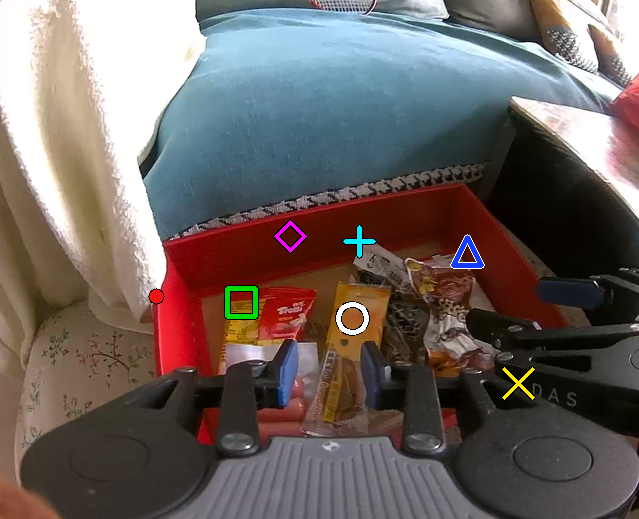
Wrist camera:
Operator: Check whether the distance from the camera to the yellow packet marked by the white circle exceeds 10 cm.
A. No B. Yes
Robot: B.
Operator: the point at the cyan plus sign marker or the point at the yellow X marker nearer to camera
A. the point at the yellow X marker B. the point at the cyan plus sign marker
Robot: A.
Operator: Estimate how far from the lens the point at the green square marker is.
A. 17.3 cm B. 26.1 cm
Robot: B.
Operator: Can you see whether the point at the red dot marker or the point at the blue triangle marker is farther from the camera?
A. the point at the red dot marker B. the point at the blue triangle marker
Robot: B.
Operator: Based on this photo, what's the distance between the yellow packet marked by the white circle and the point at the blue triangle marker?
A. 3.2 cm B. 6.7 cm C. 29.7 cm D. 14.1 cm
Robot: D.
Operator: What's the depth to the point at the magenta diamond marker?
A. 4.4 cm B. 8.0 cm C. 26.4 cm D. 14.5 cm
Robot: C.
